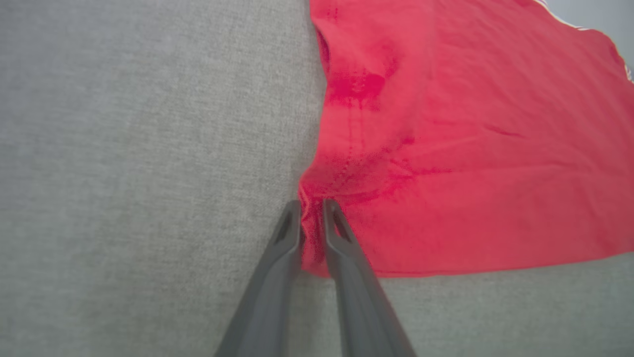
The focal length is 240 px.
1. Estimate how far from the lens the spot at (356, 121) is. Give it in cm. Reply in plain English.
Along the camera's viewing axis, the spot at (356, 121) is 11.6 centimeters out.
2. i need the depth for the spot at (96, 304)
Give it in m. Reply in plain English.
The depth of the spot at (96, 304) is 0.076 meters.
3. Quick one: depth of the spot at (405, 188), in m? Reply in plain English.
The spot at (405, 188) lies at roughly 0.117 meters from the camera.
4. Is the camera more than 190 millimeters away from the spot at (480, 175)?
no
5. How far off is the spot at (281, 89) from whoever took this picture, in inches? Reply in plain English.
From the lens, the spot at (281, 89) is about 4.5 inches away.
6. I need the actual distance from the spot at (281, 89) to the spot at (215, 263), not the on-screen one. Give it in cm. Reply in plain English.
Between the spot at (281, 89) and the spot at (215, 263), the distance is 8.1 centimeters.
